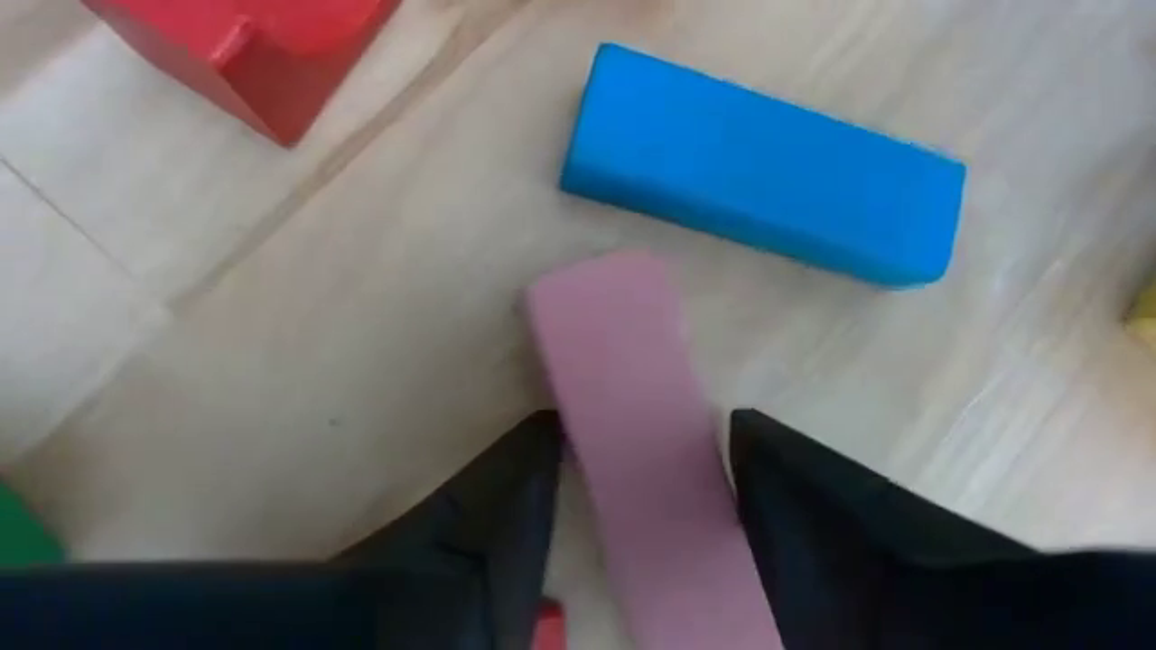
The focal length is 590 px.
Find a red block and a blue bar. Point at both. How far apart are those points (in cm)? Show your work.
Red block: at (237, 44), depth ≈ 7.8 cm
Blue bar: at (759, 163), depth ≈ 10.0 cm
Offset in the image plane ≈ 7.7 cm
Depth offset = 10.0 − 7.8 = 2.2 cm
Distance = √(offset in the image plane² + depth offset²) = √(7.7² + 2.2²) = 8.0 cm
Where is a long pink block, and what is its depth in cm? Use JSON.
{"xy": [622, 416], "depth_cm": 9.8}
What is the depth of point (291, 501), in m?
0.10
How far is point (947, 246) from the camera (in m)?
0.10
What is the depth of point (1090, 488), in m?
0.12
